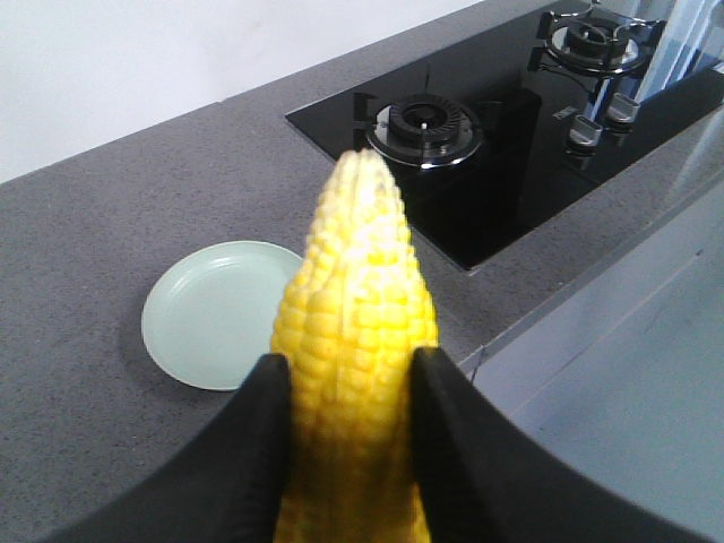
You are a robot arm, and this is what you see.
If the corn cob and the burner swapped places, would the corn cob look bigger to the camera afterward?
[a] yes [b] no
[b]
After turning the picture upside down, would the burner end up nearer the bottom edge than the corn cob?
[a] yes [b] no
[a]
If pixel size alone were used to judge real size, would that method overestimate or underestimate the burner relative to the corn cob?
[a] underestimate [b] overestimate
[a]
